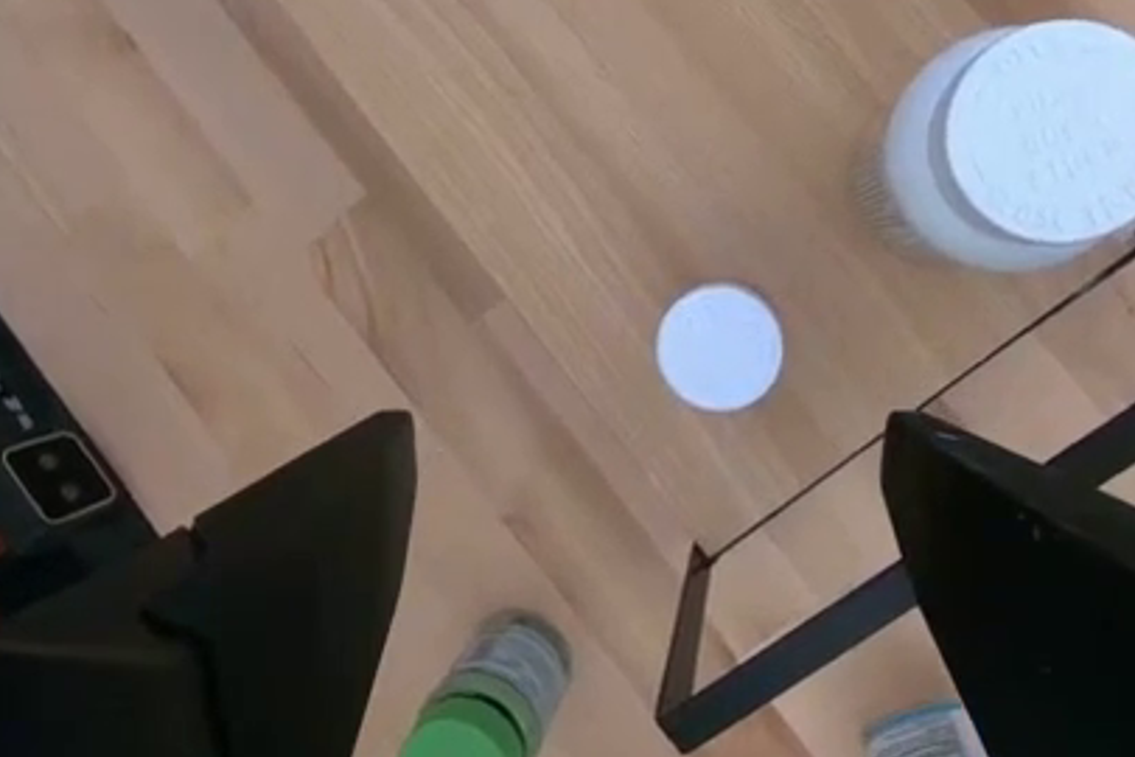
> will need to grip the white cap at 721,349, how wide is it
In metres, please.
approx. 0.037 m
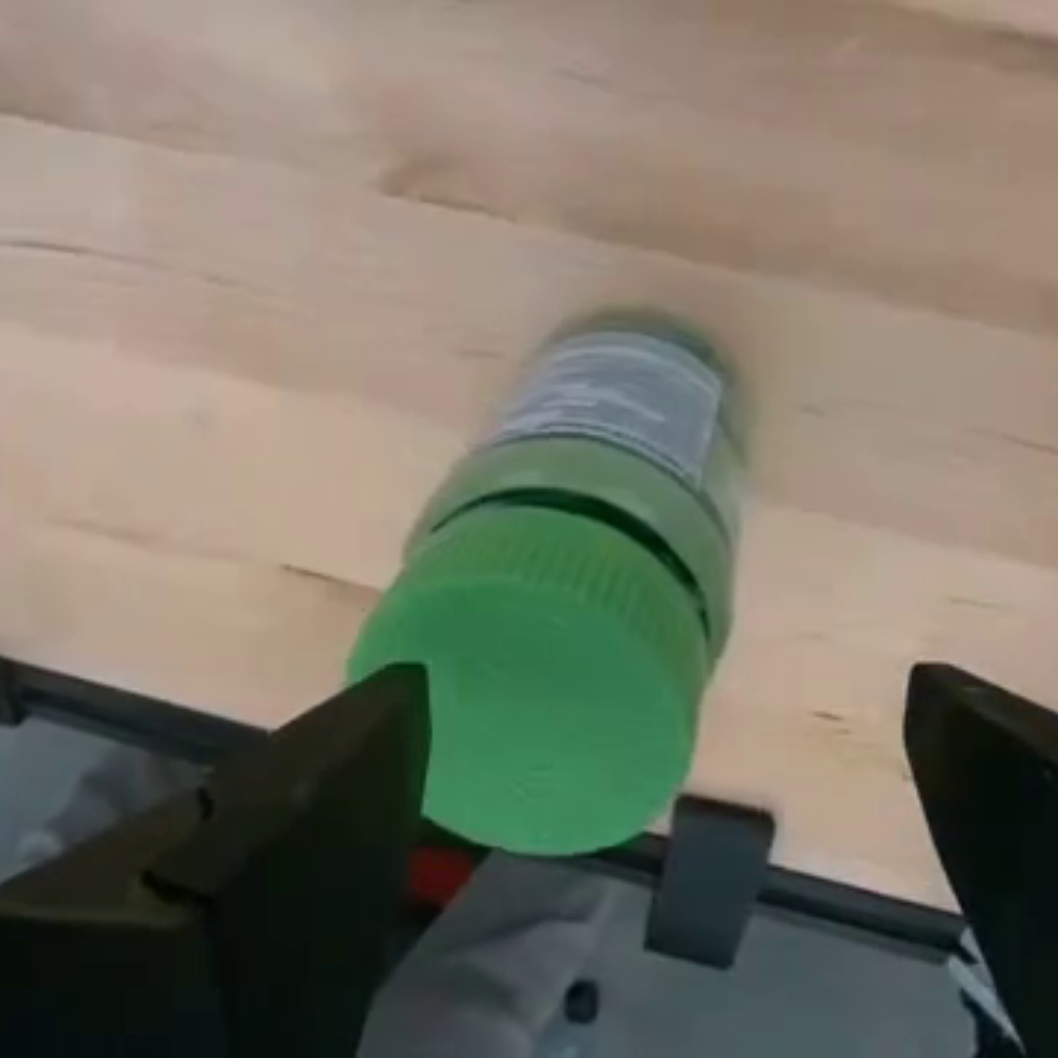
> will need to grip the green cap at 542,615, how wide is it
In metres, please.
approx. 0.042 m
